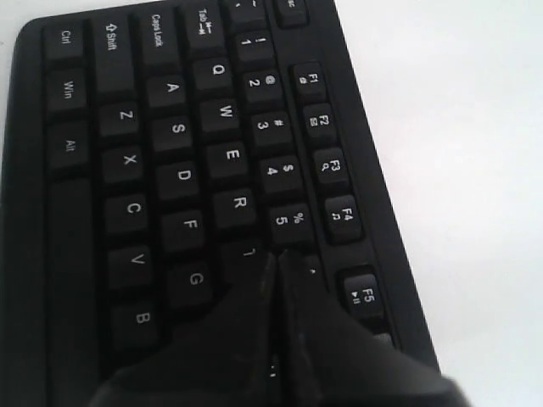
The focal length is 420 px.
The estimated depth of the spot at <416, 279> from the camera is 168 millimetres.
From where the picture was taken, the spot at <123, 106> is about 164 millimetres away.
The spot at <400, 163> lies at roughly 183 millimetres from the camera.
Depth-wise, of the spot at <260, 66> and the spot at <535, 66>, the nearer is the spot at <260, 66>.
The distance between the lens and the spot at <223, 276> is 143 millimetres.
The distance of the spot at <123, 106> from the spot at <535, 66> is about 189 millimetres.
